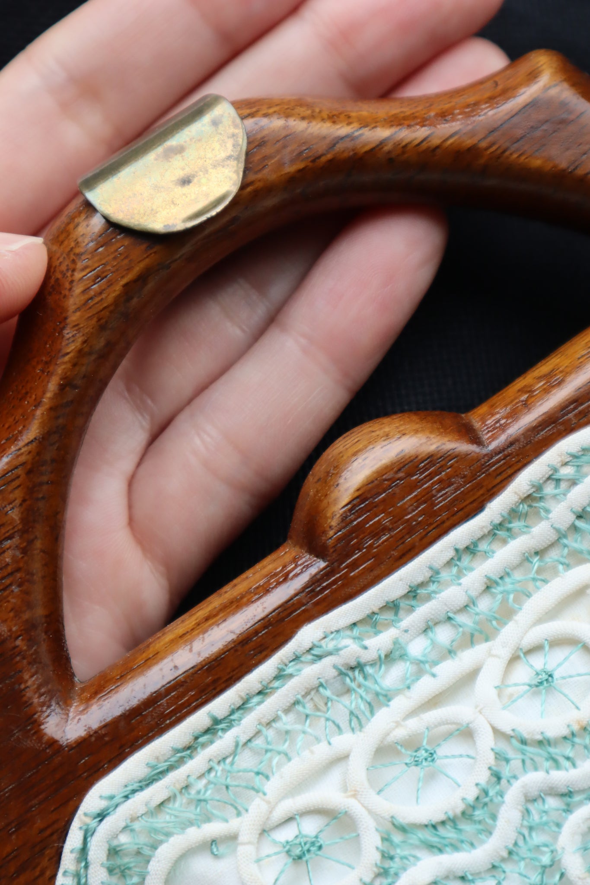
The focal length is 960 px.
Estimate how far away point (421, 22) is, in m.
0.184
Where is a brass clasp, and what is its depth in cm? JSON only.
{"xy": [173, 171], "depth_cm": 15.0}
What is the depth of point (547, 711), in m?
0.146
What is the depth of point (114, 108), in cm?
19.0
